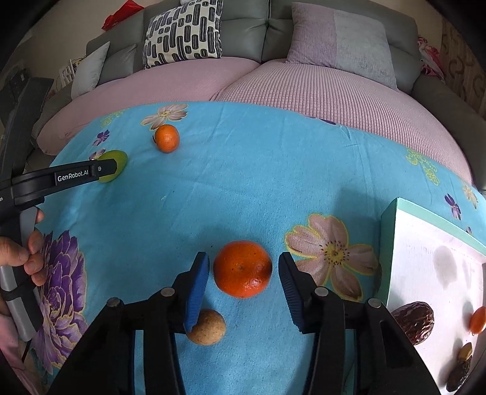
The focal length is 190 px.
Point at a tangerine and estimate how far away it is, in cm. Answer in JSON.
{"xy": [242, 268], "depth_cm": 10.7}
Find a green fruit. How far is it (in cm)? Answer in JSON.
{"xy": [120, 156], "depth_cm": 20.0}
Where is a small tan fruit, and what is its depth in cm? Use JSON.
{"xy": [210, 329], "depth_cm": 9.3}
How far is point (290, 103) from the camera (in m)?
0.294
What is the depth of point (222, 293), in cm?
12.4
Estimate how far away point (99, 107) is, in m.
0.438
